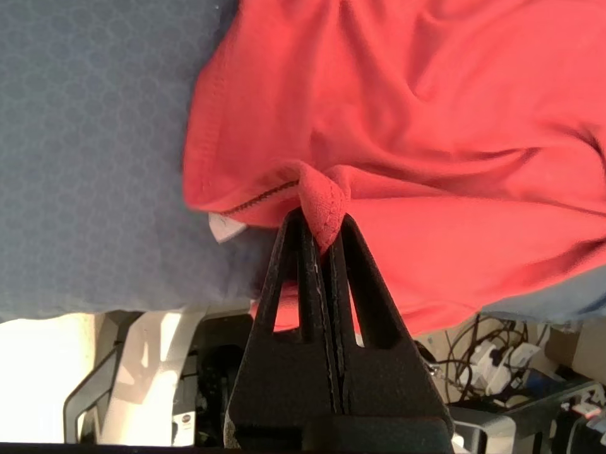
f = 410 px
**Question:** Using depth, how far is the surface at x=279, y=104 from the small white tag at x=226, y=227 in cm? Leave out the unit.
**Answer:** 6.1

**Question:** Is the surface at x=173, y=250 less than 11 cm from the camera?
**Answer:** Nope.

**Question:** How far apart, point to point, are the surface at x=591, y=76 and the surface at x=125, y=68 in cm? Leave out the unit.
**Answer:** 29.7

